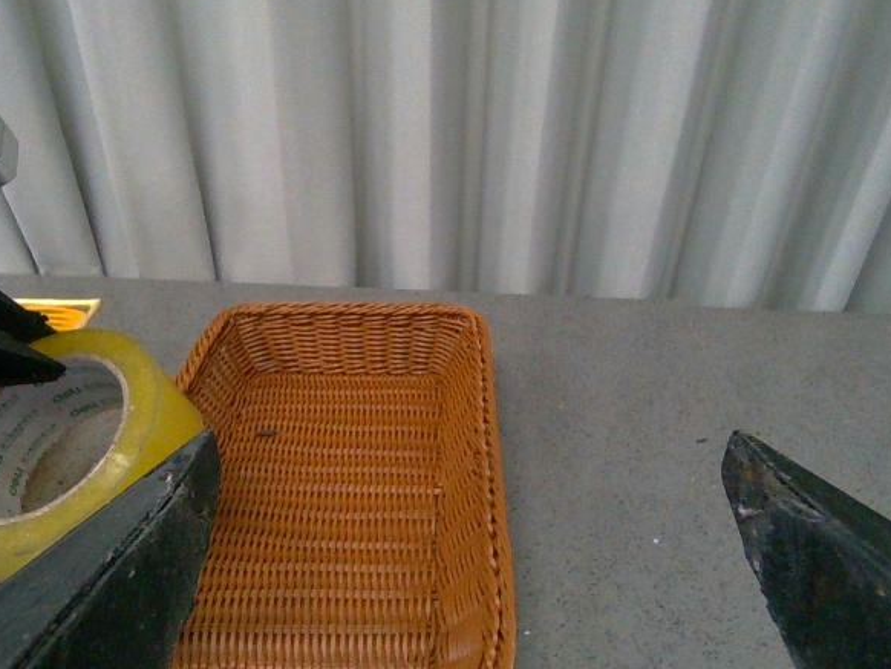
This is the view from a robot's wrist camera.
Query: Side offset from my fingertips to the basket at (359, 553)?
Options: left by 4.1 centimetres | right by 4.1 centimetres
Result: left by 4.1 centimetres
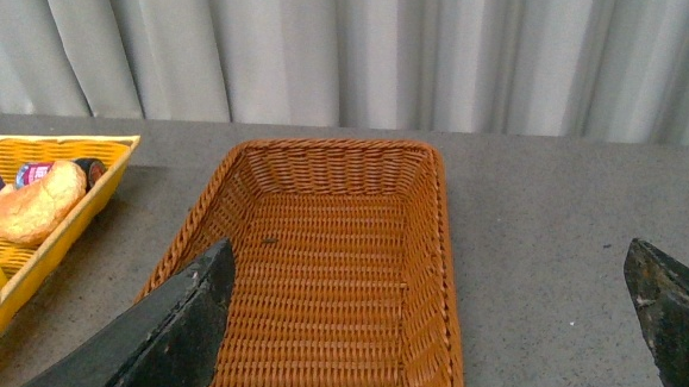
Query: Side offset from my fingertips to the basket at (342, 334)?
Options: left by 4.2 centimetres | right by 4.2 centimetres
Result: left by 4.2 centimetres
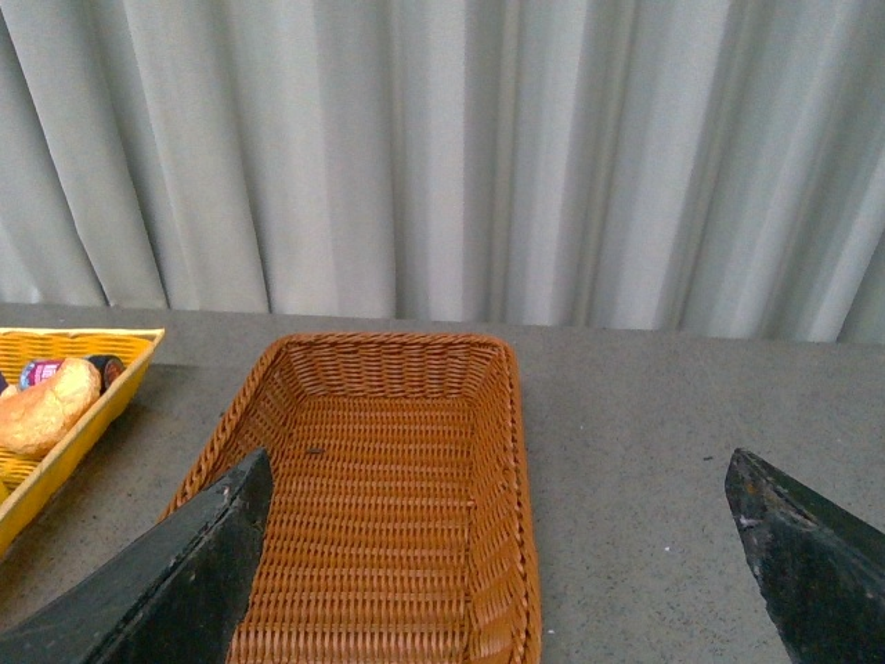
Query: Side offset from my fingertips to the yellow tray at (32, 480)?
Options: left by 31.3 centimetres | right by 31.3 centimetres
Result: left by 31.3 centimetres
